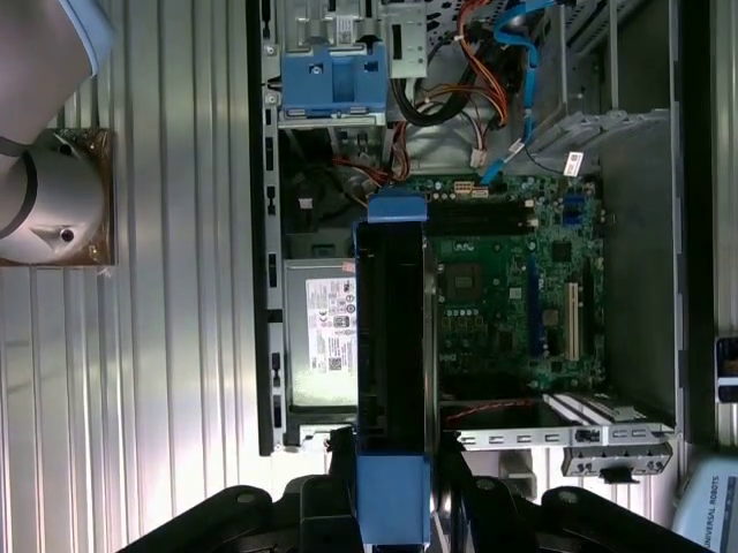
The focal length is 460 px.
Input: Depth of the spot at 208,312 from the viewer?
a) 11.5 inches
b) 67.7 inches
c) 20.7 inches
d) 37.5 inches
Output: c
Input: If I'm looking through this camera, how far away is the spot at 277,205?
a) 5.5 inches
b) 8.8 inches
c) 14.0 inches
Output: c
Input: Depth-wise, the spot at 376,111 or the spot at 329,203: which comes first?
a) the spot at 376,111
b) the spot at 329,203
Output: a
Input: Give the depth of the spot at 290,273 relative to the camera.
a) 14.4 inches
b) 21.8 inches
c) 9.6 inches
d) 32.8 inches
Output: a
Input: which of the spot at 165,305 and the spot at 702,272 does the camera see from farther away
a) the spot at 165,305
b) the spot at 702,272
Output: a
